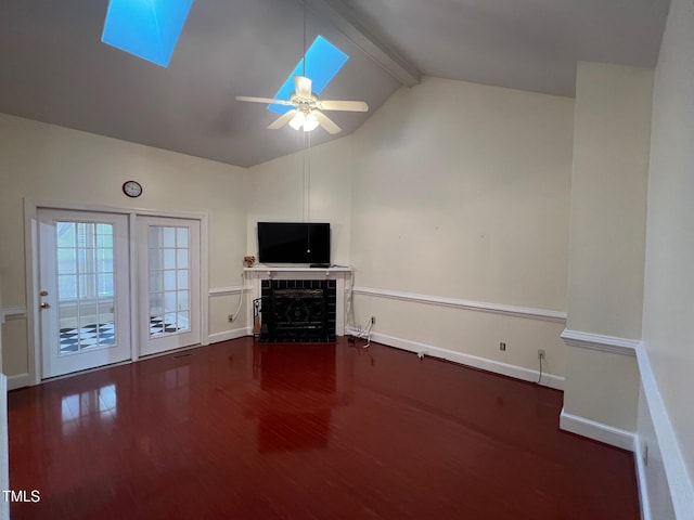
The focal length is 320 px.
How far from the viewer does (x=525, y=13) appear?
210 cm

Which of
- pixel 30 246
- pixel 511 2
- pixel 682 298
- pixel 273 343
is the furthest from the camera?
pixel 273 343

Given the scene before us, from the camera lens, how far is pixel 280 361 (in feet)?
13.4

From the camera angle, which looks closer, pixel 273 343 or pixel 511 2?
pixel 511 2

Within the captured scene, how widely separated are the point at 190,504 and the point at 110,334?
2.95 metres

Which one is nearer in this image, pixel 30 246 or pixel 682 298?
pixel 682 298

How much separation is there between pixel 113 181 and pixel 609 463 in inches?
213

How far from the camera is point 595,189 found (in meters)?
2.33

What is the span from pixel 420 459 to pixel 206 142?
4286 millimetres

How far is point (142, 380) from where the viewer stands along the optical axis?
347 centimetres

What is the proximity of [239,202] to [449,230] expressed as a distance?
3222mm

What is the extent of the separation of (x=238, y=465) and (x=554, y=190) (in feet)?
12.1

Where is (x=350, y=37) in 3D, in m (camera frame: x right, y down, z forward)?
(0.04, -2.21, 3.15)

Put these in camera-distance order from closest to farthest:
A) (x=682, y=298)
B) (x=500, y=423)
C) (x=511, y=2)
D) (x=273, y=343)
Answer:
(x=682, y=298) < (x=511, y=2) < (x=500, y=423) < (x=273, y=343)

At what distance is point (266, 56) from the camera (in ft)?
10.4

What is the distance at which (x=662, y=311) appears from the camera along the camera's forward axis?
145 centimetres

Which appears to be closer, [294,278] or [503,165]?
[503,165]

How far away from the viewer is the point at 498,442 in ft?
7.92

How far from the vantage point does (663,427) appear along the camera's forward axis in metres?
1.21

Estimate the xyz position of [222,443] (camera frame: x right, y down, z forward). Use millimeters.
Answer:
(-927, 1372, 2369)

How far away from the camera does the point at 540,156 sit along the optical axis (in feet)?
10.8

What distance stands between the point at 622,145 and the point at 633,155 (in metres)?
0.10

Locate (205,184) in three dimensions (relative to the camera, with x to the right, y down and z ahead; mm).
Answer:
(-2063, -1098, 4625)
